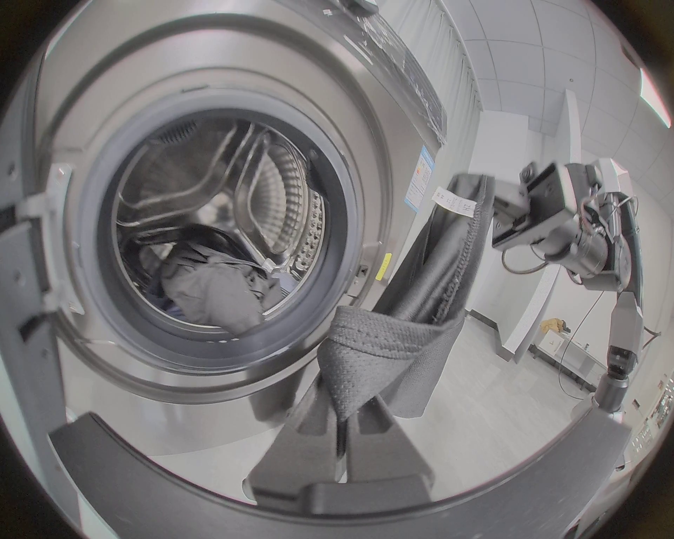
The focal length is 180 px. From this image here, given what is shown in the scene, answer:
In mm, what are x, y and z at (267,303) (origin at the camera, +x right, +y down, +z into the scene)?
(-124, 63, 315)

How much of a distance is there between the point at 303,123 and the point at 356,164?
0.087m

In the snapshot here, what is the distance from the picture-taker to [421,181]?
0.300 metres

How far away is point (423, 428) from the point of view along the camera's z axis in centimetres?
47.7

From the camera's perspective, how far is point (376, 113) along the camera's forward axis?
7.03 inches

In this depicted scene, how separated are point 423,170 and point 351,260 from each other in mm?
219

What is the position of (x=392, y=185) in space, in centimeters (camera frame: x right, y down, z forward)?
(8.7, -12.9, 25.7)

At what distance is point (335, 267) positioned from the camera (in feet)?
0.914

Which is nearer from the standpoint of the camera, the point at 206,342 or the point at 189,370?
the point at 189,370

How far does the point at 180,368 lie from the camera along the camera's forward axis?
164 millimetres

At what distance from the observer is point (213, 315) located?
0.246m

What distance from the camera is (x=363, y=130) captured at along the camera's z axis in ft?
0.610

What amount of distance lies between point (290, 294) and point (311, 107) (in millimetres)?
285

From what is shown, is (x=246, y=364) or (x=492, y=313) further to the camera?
(x=492, y=313)

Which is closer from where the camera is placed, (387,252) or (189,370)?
(189,370)

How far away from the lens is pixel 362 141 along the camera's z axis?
0.636ft

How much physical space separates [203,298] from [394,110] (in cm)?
39.3
